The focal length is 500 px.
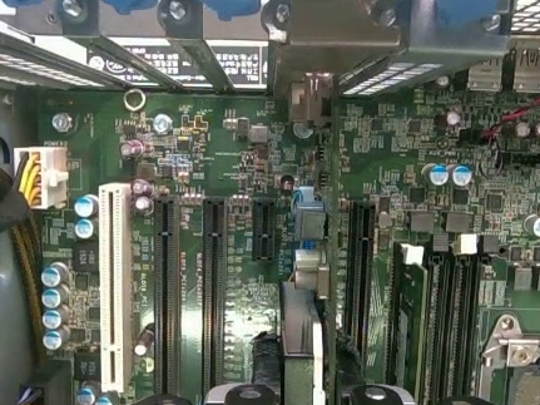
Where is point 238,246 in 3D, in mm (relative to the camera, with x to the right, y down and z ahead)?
(-13, 19, 211)

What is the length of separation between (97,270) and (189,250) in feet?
0.131

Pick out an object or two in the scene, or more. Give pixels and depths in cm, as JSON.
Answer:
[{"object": "gpu", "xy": [301, 341], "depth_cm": 14.1}, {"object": "motherboard", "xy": [237, 139], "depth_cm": 20.6}]

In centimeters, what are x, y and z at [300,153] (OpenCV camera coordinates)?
(1.3, -2.1, 20.7)

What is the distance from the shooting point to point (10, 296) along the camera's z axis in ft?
0.657

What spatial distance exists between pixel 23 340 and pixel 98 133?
94 millimetres

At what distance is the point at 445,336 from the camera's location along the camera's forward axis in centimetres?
21.5

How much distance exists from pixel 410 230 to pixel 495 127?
0.175 ft

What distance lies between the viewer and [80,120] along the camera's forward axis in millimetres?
204

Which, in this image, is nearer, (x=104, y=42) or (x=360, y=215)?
(x=104, y=42)

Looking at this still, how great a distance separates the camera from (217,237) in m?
0.210

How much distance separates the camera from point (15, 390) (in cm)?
20.5

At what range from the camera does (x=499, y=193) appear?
209 millimetres

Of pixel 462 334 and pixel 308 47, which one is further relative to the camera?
pixel 462 334

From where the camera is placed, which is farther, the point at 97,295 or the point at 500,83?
the point at 97,295

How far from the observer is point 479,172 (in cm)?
20.8

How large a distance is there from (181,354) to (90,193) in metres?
0.079

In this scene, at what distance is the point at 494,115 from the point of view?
20.5 centimetres
